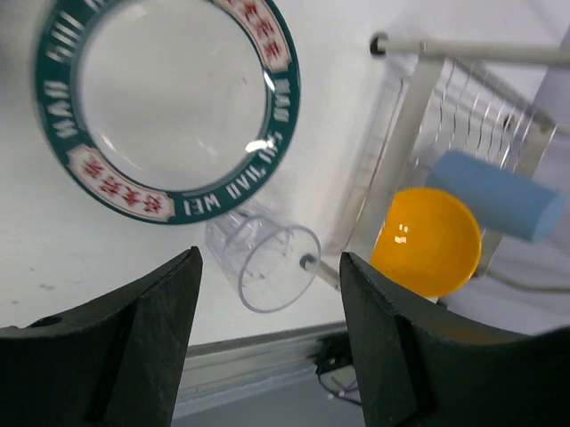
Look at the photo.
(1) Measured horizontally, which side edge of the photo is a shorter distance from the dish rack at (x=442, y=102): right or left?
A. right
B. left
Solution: A.
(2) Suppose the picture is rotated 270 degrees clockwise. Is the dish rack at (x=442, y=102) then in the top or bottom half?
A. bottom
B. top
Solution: B.
